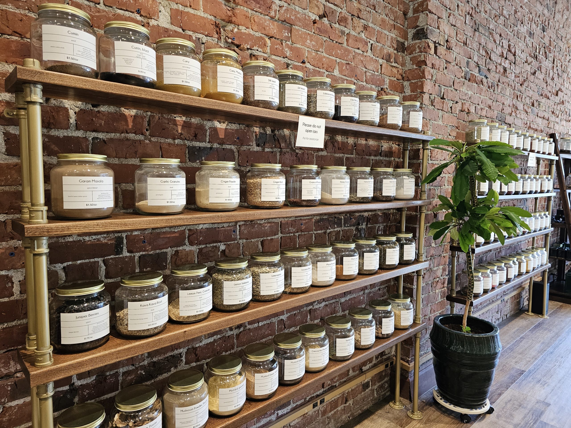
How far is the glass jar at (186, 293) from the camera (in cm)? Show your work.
Edges: (188, 264), (188, 322)
Actual span ~ 18.7 cm
Span in pixels = 322 - 264 = 58 px
Focal length ~ 350 px
Depth = focal length * actual span / span in pixels = 350 * 18.7 / 58 = 112.8 cm
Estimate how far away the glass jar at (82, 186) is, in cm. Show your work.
Edges: (82, 153), (82, 218)
Actual span ~ 16.1 cm
Span in pixels = 218 - 153 = 65 px
Depth = focal length * actual span / span in pixels = 350 * 16.1 / 65 = 86.7 cm
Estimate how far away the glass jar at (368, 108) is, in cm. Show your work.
Edges: (367, 90), (368, 125)
Actual span ~ 15.6 cm
Span in pixels = sqrt((368 - 367)**2 + (125 - 90)**2) = 35 px
Depth = focal length * actual span / span in pixels = 350 * 15.6 / 35 = 156.0 cm
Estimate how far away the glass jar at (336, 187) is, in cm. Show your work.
Edges: (335, 166), (335, 204)
Actual span ~ 16.3 cm
Span in pixels = 204 - 166 = 38 px
Depth = focal length * actual span / span in pixels = 350 * 16.3 / 38 = 150.1 cm
